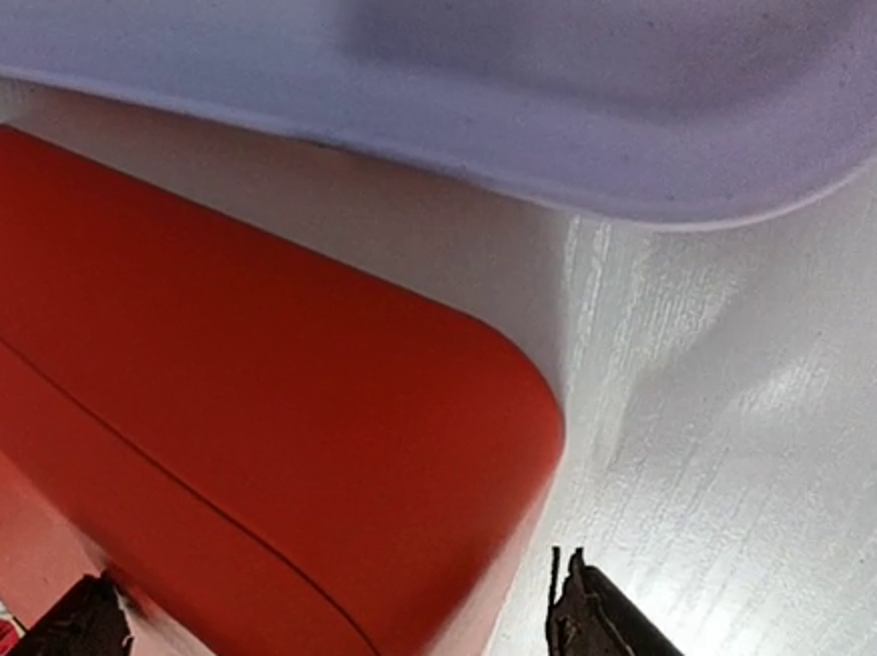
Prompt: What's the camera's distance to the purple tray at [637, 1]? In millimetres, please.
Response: 70 millimeters

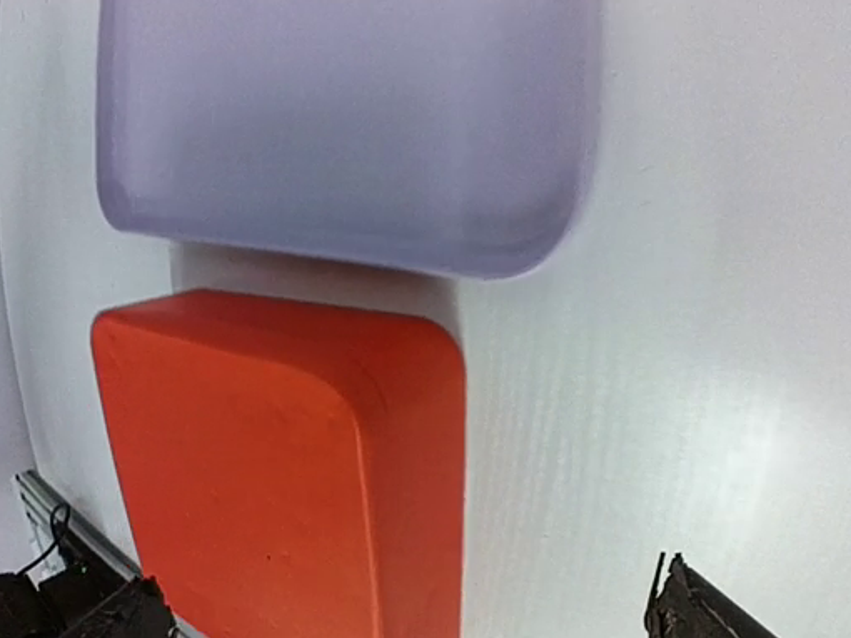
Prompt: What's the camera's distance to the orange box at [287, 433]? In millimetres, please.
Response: 182 millimeters

